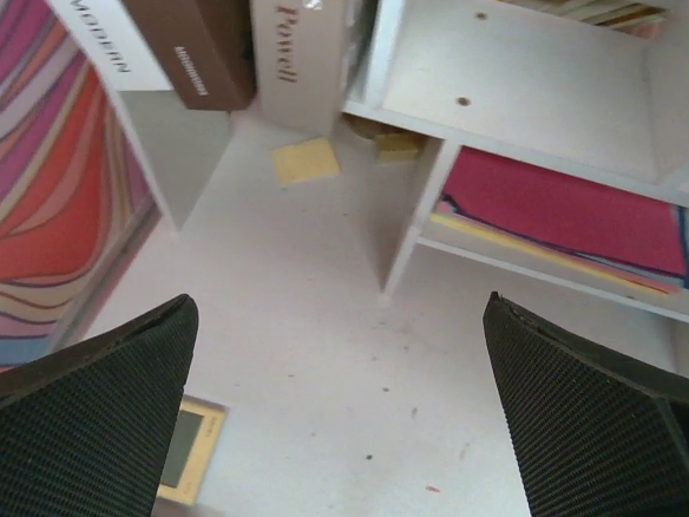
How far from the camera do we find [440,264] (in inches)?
20.48

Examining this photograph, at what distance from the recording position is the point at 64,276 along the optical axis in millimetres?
486

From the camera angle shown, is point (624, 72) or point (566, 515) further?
point (624, 72)

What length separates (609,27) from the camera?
345 mm

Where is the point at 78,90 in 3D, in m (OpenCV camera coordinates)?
(-0.242, -0.153, 0.415)

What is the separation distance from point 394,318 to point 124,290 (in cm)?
27.9

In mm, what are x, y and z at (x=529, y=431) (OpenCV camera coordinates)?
(46, 43, 114)

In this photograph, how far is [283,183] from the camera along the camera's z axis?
55.3 cm

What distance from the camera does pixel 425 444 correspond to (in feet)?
1.41

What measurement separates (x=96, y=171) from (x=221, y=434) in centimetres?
29.5

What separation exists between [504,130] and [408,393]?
26.9 cm

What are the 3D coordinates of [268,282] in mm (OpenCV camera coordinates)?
(-80, 25, 491)

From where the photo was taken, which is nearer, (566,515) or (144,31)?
(566,515)

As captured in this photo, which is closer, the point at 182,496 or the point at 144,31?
the point at 144,31

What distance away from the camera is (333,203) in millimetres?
546

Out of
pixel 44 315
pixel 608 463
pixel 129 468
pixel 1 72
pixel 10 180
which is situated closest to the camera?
pixel 608 463

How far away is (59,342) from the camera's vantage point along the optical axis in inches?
19.74

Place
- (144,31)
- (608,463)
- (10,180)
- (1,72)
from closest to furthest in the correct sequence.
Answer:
(608,463), (144,31), (1,72), (10,180)

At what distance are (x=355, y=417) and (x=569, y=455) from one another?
35.8cm

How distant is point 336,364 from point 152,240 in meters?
0.24

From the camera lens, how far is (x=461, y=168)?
411mm

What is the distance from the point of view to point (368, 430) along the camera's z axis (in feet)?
1.41

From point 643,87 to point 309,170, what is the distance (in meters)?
0.35
